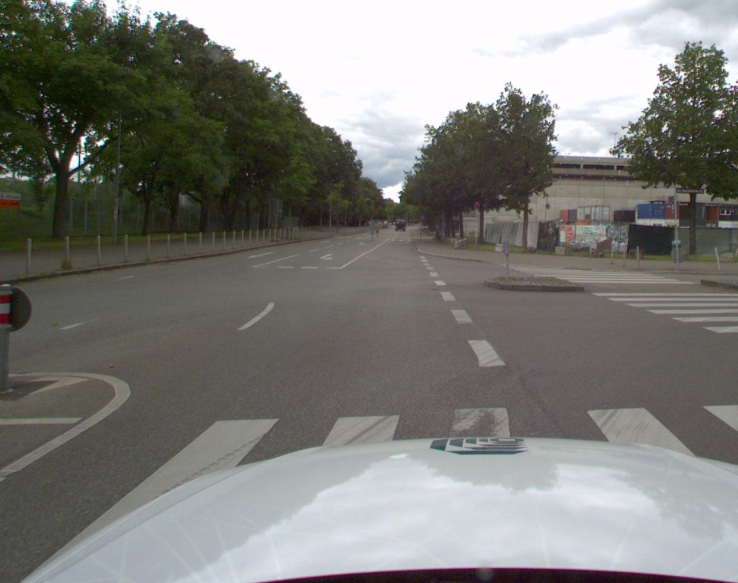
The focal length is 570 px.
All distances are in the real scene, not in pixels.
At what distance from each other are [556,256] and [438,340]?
22012mm

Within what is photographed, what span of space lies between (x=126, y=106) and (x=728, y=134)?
27661 mm

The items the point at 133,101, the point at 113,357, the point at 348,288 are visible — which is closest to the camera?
the point at 113,357

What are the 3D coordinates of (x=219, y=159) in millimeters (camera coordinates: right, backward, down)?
(-9117, -37717, -8353)

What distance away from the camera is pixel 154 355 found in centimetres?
742

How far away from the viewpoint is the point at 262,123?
149 ft

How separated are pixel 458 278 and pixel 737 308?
822cm

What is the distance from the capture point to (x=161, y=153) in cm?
3738

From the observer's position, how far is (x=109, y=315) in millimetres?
10703

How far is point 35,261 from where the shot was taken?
20729 millimetres

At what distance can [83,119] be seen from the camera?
95.2 feet

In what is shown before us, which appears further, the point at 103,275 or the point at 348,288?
the point at 103,275

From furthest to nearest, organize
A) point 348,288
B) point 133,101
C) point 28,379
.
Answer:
point 133,101 → point 348,288 → point 28,379

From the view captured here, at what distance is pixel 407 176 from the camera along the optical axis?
53001 millimetres

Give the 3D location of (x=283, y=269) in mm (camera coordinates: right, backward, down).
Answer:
(-2710, -20467, -789)

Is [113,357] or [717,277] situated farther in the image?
[717,277]

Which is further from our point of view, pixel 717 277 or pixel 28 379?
pixel 717 277

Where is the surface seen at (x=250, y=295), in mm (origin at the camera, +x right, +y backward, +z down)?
(-2471, -13412, 33)

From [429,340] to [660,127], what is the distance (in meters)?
24.8

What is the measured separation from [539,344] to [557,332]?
947mm

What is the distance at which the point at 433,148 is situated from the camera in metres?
49.6

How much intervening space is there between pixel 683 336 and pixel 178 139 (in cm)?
3344

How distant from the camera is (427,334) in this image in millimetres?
8178
